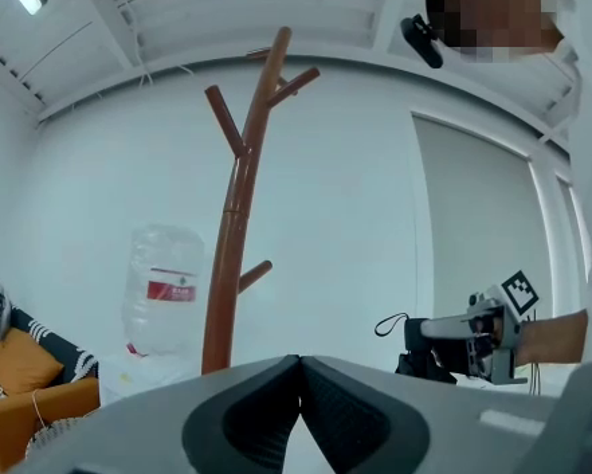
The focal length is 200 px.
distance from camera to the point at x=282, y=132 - 110.9 cm
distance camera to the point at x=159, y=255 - 59.4 cm
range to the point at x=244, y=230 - 23.2 cm
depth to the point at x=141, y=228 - 61.0 cm
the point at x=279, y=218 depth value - 94.1 cm
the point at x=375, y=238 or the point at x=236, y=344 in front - the point at x=236, y=344
